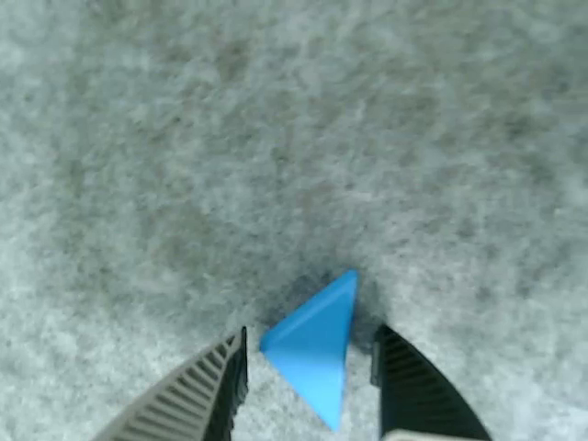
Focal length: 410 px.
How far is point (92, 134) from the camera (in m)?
0.106
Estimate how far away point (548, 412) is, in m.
0.126
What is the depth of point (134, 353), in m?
0.130
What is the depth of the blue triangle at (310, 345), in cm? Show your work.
Real span ≈ 2.4 cm
Edge pixels: (262, 339), (346, 350)
Apparent span = √((346 - 262)² + (350 - 339)²) = 85 px
Distance = focal length × real span / apparent span = 410 × 2.4 / 85 = 11.6 cm
